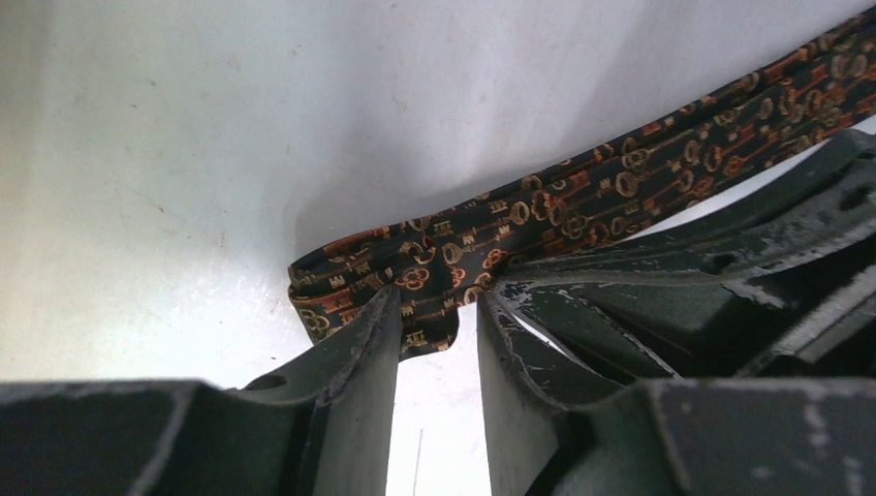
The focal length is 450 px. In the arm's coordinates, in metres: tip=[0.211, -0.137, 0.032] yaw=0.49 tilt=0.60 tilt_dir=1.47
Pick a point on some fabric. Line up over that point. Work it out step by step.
Fabric: pixel (567, 211)
Spot straight below the gripper: (421, 285)
Error right in the picture ~ 0.064 m
Error up in the picture ~ 0.019 m
Picture right, in the arm's axes = (cos(yaw), sin(yaw)) = (cos(0.49), sin(0.49)) = (0.882, 0.471)
Picture up, in the arm's axes = (-sin(yaw), cos(yaw)) = (-0.471, 0.882)
Move = error right * picture right + error up * picture up = 0.064 * (0.882, 0.471) + 0.019 * (-0.471, 0.882) = (0.047, 0.047) m
Goal = tip + move = (0.211, -0.137) + (0.047, 0.047) = (0.258, -0.090) m
Length of the move = sqrt(0.047**2 + 0.047**2) = 0.066 m
Lined up to begin with (within 0.02 m)? 0.066 >= 0.02, so no
